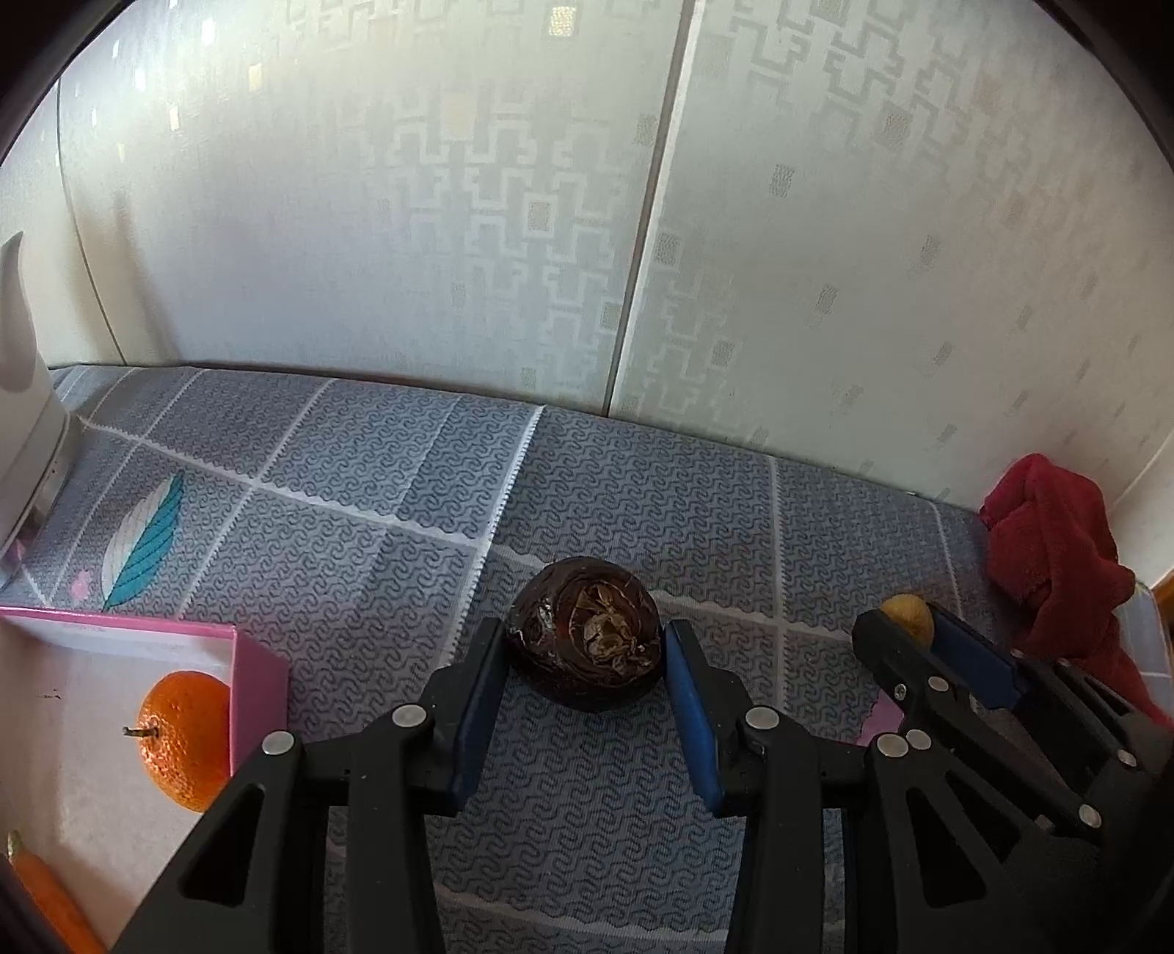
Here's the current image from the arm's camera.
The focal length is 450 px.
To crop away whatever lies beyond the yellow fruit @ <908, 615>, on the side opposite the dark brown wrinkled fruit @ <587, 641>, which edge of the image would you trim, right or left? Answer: Right
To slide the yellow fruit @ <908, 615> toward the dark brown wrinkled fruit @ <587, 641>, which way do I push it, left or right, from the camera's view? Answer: Left
